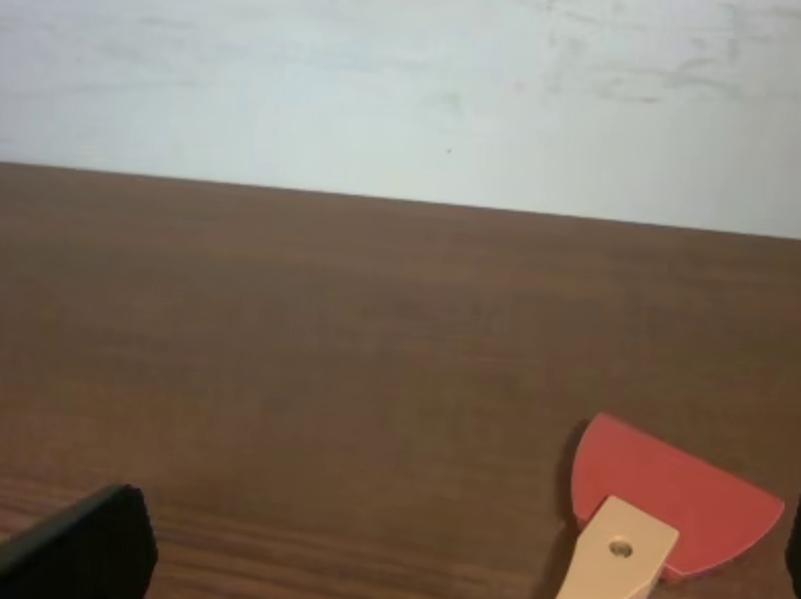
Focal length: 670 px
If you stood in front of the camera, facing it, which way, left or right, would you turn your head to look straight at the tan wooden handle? Left.
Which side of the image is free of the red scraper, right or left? Left.
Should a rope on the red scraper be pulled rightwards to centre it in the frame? No.
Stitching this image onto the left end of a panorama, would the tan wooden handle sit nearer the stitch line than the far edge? Yes.
